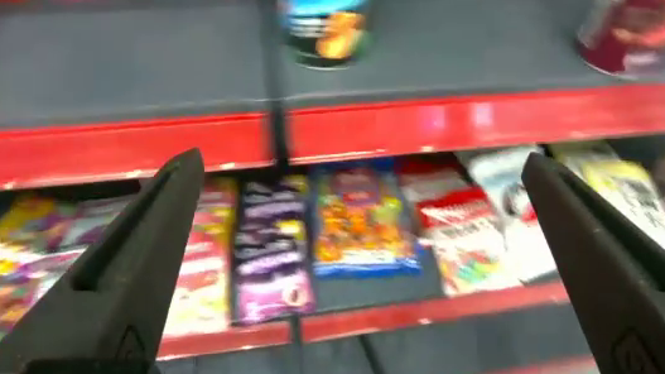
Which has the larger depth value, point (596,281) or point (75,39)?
point (75,39)

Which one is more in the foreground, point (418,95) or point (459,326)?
point (418,95)

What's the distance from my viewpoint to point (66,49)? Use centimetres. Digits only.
32.1

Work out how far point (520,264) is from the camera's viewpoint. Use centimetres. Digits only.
66.8

